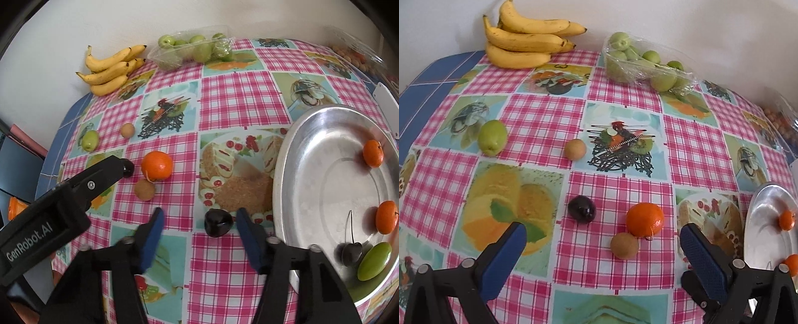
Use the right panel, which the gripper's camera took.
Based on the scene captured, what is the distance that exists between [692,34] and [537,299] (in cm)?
52.5

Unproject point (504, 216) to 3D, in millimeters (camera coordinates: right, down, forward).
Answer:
(-97, 56, 169)

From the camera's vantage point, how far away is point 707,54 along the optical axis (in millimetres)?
338

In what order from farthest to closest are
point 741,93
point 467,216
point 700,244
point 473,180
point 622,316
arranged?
1. point 741,93
2. point 473,180
3. point 467,216
4. point 622,316
5. point 700,244

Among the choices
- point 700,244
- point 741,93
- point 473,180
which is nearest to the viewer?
point 700,244

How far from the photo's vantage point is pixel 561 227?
172 mm

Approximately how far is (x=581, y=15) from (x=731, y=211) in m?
0.456

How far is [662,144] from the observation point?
0.802 ft

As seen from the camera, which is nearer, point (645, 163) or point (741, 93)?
point (645, 163)

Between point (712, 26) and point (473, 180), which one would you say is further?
point (712, 26)

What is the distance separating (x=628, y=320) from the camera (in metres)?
0.125

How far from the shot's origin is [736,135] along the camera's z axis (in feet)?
0.929

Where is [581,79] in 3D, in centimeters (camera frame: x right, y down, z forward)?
(-3.0, -14.6, 30.6)

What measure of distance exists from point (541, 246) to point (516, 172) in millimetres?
89

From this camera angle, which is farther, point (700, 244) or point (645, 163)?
point (645, 163)

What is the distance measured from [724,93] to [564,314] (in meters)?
0.534

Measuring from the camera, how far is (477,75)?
0.301 metres

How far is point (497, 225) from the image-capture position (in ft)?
0.534

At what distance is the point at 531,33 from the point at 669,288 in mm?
446

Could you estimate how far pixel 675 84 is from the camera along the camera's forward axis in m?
0.280

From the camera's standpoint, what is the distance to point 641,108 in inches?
10.88

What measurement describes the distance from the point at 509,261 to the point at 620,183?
0.148 meters

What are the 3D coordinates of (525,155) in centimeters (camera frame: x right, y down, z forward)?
(-8.7, -0.8, 21.2)
